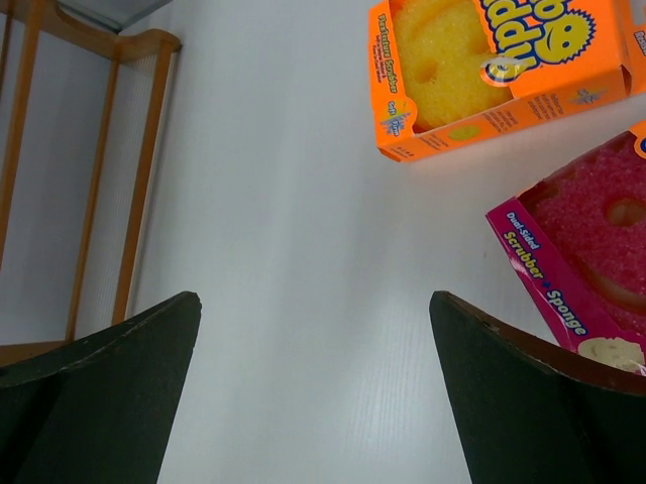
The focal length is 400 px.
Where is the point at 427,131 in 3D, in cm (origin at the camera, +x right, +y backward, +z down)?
(6.4, -24.0, -6.9)

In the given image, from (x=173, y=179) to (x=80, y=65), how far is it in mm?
332

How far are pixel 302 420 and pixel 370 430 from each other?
69mm

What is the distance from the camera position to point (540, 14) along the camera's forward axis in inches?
7.94

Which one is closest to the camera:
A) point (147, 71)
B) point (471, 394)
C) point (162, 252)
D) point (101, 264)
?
point (471, 394)

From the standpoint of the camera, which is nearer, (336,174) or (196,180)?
(336,174)

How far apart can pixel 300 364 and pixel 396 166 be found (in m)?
0.183

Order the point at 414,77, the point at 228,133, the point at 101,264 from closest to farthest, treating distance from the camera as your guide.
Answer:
the point at 414,77 < the point at 228,133 < the point at 101,264

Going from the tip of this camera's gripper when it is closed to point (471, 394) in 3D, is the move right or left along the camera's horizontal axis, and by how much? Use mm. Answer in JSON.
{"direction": "right", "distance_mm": 45}

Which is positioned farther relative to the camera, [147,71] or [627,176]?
[147,71]

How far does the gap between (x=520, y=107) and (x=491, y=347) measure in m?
0.168

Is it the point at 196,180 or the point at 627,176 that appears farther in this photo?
the point at 196,180

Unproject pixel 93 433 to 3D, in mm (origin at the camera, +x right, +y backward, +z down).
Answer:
(-48, -82, 40)

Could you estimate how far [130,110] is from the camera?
22.88 inches

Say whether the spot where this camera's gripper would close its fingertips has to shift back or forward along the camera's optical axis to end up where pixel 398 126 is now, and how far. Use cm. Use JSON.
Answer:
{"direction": "forward", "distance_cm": 10.1}

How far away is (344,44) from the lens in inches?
13.51

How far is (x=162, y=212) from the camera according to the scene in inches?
20.57

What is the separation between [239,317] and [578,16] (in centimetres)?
34.8

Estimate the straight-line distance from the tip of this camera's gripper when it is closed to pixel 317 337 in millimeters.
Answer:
191

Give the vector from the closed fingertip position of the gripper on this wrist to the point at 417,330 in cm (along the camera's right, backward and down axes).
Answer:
(6.9, -12.5, 3.9)

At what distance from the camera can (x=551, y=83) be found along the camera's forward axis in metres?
0.196

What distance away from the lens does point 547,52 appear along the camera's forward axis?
0.649ft

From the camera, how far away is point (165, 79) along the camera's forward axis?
521mm

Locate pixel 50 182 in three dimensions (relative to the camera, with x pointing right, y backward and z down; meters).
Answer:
(-0.469, -0.674, -0.109)

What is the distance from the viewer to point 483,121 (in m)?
0.230

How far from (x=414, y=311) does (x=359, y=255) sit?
62 mm

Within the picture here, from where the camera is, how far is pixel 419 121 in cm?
24.4
